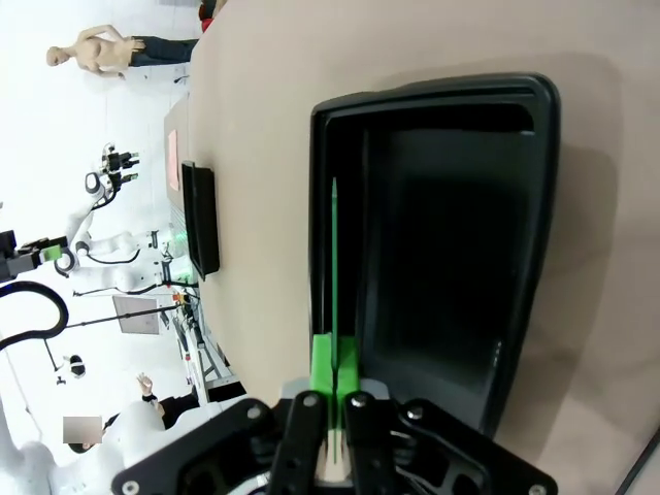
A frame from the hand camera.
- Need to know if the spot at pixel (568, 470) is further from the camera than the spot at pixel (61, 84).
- no
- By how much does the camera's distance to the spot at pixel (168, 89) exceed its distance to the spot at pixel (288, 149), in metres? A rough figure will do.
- 2.4 m
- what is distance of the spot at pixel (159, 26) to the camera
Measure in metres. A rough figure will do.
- 2.5 m
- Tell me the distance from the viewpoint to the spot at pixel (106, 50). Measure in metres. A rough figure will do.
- 2.0 m
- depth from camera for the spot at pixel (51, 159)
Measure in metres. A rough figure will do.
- 2.3 m
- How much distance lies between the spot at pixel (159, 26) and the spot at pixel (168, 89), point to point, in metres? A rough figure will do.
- 0.6 m
